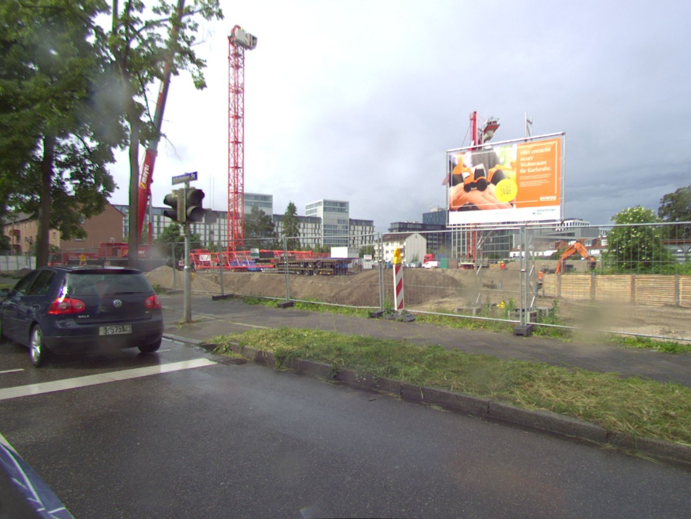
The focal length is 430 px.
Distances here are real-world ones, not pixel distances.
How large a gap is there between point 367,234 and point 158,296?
5.44m

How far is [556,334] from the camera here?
7805 millimetres

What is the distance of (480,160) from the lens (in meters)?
11.3

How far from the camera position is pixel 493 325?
876cm

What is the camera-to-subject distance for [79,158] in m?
18.8

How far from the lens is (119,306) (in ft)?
19.4

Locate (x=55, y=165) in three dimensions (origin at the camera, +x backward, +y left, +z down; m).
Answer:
(-19.28, 12.60, -3.98)

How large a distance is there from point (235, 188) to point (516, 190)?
74.5 metres

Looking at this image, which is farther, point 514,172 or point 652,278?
point 652,278

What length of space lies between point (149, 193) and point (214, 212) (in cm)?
5820

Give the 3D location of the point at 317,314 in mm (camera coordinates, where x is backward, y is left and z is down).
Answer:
(-11096, 706, 1376)

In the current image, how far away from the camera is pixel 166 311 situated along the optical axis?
6.38 m

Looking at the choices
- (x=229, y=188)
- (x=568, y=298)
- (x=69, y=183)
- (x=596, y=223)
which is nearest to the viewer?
(x=596, y=223)

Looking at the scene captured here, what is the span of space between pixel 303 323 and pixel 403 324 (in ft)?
7.20

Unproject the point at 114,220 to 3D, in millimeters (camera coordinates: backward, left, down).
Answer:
(-76215, 39863, -6500)

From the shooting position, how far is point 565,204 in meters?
10.1

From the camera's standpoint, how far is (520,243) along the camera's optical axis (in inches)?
315

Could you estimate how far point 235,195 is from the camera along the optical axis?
79.9 m

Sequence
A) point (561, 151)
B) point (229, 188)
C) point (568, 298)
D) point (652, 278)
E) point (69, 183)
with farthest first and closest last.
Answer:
point (229, 188)
point (568, 298)
point (652, 278)
point (69, 183)
point (561, 151)

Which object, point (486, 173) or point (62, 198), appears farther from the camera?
point (62, 198)

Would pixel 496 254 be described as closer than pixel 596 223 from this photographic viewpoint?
No

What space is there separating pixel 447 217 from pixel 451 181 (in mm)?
980

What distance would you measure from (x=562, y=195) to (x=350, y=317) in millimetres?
5784
